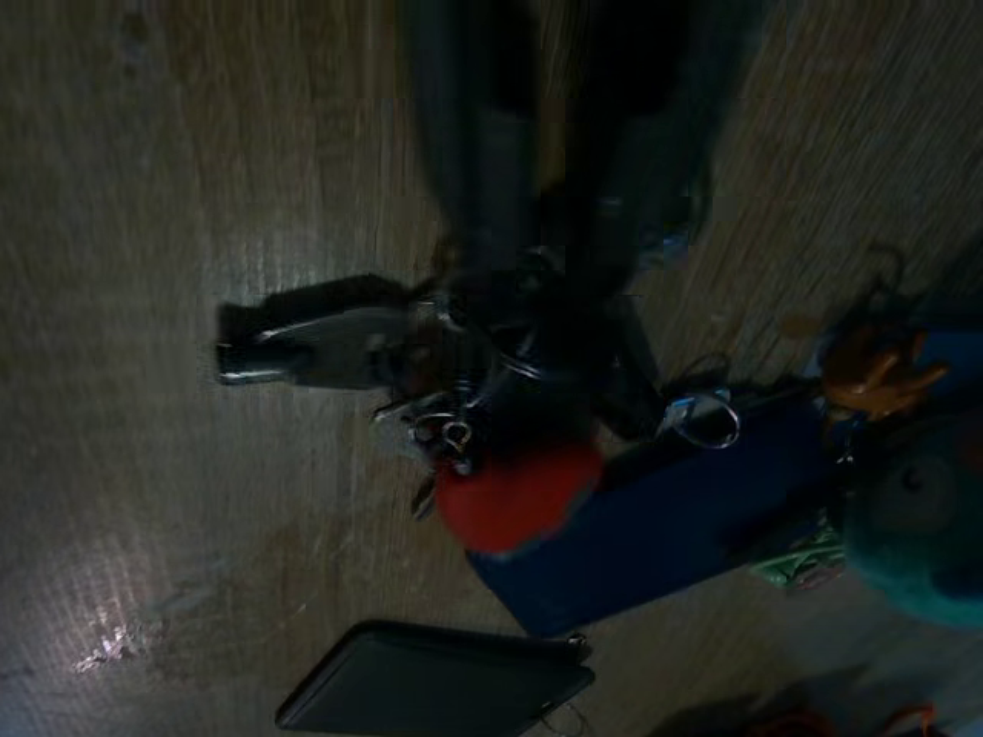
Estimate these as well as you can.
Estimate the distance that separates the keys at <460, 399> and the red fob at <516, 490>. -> 2.5 centimeters
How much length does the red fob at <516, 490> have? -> 3.7 centimeters
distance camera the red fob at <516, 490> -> 13.5 centimeters
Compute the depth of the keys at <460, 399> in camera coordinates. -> 12.7 centimeters
